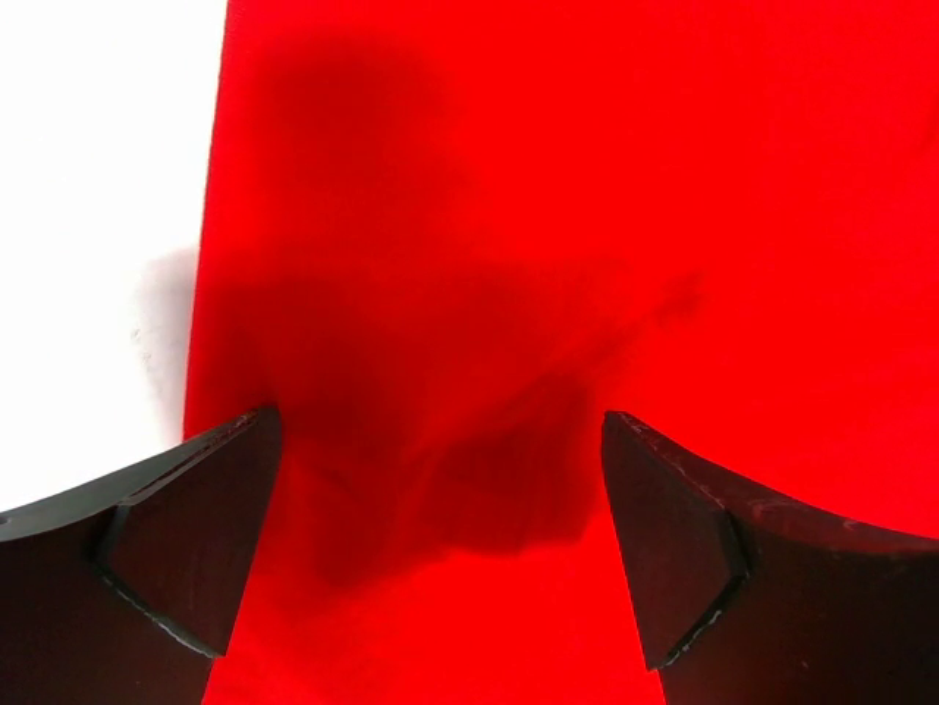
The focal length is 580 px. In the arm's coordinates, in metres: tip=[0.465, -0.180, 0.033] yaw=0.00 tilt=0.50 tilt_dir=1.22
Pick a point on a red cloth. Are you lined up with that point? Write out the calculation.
Red cloth: pixel (503, 221)
Spot straight below the gripper: (437, 420)
Error right in the picture: about 0.019 m
Error up in the picture: about 0.049 m
Picture right, in the arm's axes = (cos(yaw), sin(yaw)) = (cos(0.00), sin(0.00)) = (1.000, 0.000)
Picture up, in the arm's axes = (-sin(yaw), cos(yaw)) = (0.000, 1.000)
Move = error right * picture right + error up * picture up = 0.019 * (1.000, 0.000) + 0.049 * (0.000, 1.000) = (0.019, 0.049) m
Goal = tip + move = (0.465, -0.180) + (0.019, 0.049) = (0.484, -0.131) m
Distance to move = sqrt(0.019^2 + 0.049^2) = 0.053 m
Lined up (within 0.02 m)? 0.053 >= 0.02, so no
